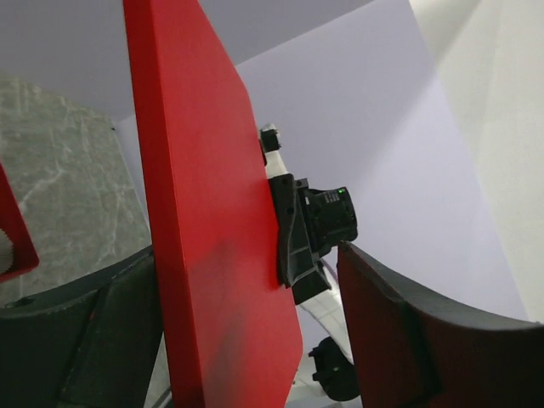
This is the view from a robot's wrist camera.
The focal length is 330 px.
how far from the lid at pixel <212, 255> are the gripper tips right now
The gap is 0.020 metres.
